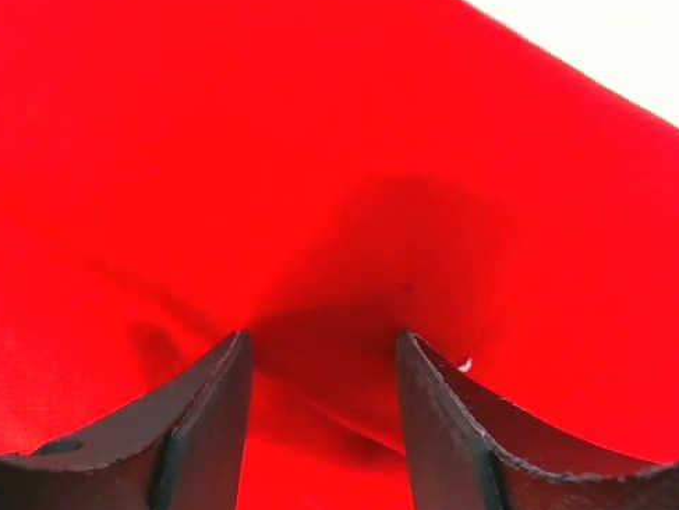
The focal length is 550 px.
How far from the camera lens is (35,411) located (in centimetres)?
16.7

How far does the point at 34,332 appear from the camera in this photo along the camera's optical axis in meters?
0.159

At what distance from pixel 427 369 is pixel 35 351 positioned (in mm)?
120

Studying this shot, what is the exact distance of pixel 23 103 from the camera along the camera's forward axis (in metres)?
0.137

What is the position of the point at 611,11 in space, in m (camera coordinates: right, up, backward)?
(0.055, 0.049, -0.114)

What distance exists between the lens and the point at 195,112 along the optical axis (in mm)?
135

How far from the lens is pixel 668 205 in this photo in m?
0.131

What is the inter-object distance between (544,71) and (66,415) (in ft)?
0.541

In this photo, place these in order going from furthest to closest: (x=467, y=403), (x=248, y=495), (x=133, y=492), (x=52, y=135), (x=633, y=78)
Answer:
1. (x=248, y=495)
2. (x=52, y=135)
3. (x=633, y=78)
4. (x=467, y=403)
5. (x=133, y=492)

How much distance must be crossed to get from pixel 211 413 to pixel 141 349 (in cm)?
7.2

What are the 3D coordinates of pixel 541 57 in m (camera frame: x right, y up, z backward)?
(0.044, 0.043, -0.121)

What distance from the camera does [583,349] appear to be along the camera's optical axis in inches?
5.73

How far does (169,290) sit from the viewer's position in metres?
0.150

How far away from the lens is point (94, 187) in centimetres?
14.3

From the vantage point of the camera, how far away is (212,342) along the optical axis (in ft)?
0.507

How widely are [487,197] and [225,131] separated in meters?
0.066

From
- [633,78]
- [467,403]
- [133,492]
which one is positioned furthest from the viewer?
[633,78]

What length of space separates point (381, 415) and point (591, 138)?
3.56 inches

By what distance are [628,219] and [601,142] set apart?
21mm

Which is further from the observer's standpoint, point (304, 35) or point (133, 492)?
point (304, 35)

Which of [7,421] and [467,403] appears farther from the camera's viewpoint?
[7,421]

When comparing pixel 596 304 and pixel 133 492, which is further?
pixel 596 304

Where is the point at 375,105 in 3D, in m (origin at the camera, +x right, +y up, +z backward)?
(0.008, 0.035, -0.132)
